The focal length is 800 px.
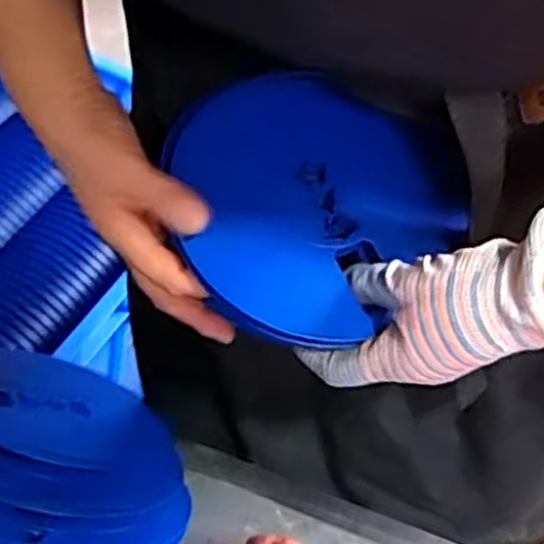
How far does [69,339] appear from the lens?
77.7cm

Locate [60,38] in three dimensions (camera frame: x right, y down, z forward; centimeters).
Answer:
(-11.1, -12.1, 44.3)

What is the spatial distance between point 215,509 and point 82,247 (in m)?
0.436

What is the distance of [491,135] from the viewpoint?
1.408 ft

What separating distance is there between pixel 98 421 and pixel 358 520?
8.22 inches

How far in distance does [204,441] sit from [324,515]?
0.385ft

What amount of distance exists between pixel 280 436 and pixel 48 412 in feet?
0.569

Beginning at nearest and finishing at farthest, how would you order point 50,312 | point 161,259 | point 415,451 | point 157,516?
point 161,259 → point 157,516 → point 415,451 → point 50,312

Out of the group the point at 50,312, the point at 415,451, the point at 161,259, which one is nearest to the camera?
the point at 161,259

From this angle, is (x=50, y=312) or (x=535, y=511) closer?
(x=535, y=511)

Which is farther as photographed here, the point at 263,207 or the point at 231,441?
the point at 231,441

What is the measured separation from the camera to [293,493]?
583 mm

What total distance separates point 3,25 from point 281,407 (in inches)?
12.91

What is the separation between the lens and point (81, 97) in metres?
0.445

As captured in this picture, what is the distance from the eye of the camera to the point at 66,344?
2.541 feet

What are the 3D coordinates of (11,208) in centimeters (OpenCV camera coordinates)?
(-29.3, -6.9, 92.8)

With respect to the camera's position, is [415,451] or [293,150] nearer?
[293,150]

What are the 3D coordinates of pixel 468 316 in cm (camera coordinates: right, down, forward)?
(9.6, 2.2, 38.6)

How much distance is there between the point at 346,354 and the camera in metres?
0.436

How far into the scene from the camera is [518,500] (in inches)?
23.20

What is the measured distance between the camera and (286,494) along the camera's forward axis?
0.583m

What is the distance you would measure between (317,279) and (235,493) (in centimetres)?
21.3

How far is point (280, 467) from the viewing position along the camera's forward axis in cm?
60.5
